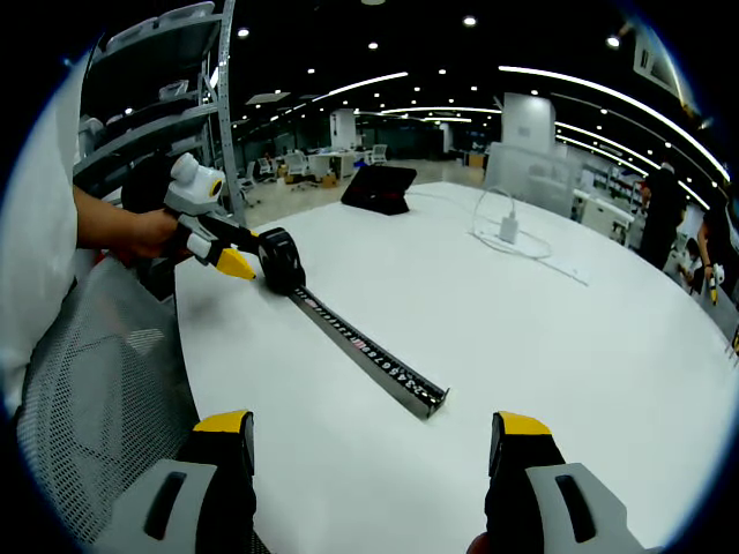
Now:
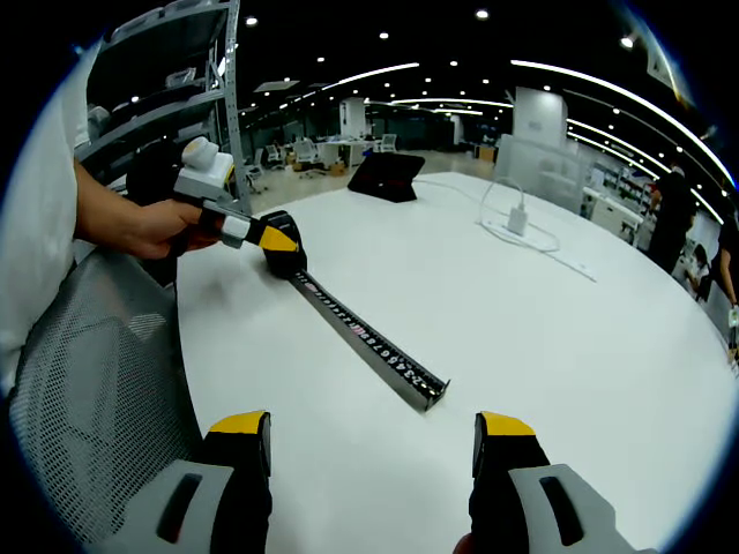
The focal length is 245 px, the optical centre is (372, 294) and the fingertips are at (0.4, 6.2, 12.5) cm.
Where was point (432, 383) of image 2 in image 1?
[433, 391]
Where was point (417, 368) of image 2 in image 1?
[417, 378]
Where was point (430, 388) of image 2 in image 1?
[430, 396]
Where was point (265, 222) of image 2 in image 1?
[263, 239]
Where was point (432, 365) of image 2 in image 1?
[431, 374]
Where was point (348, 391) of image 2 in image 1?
[351, 402]
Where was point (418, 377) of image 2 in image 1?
[419, 387]
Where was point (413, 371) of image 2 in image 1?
[414, 381]
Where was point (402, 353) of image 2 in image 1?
[402, 365]
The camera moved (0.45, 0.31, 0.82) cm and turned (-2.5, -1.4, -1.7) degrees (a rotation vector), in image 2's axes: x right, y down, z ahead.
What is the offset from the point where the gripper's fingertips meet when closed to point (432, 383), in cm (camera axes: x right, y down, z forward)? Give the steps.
Same point in image 1: (433, 391)
Lens distortion: small
With the camera's turn undone = (433, 391) rotated by (2.5, 1.4, 1.7) degrees = (436, 381)
Disparity in x = 436 - 432 = 4 px, too small to triangulate
Depth ≈ 18.2 cm
Right of the camera ≈ 4.8 cm
Down from the camera ≈ 7.1 cm
Offset = (right, down, depth) - fingertips = (4.8, 7.1, 18.2) - (0.4, 6.2, 12.5) = (4.4, 0.9, 5.7) cm
Is that point where the fingertips would close? no
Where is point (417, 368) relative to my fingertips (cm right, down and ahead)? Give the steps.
Same point in image 1: (417, 378)
Lens distortion: small
With the camera's turn undone = (417, 378) rotated by (2.5, 1.4, 1.7) degrees = (420, 368)
Disparity in x = 420 - 417 = 3 px, too small to triangulate
Depth ≈ 19.5 cm
Right of the camera ≈ 3.7 cm
Down from the camera ≈ 6.2 cm
Offset = (right, down, depth) - fingertips = (3.7, 6.2, 19.5) - (0.4, 6.2, 12.5) = (3.3, 0.0, 7.0) cm
Is that point where the fingertips would close? no
